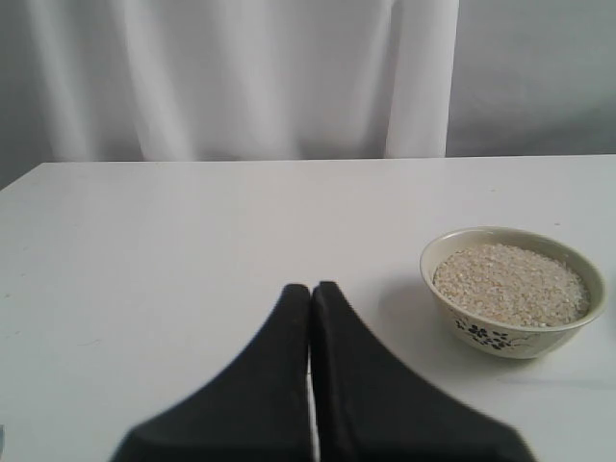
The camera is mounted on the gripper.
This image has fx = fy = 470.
- gap fingertips the rice located at (510,284): 281 millimetres
- the white bowl located at (516,342) target offset from the fingertips: Right 131 millimetres, then down 112 millimetres, then forward 152 millimetres
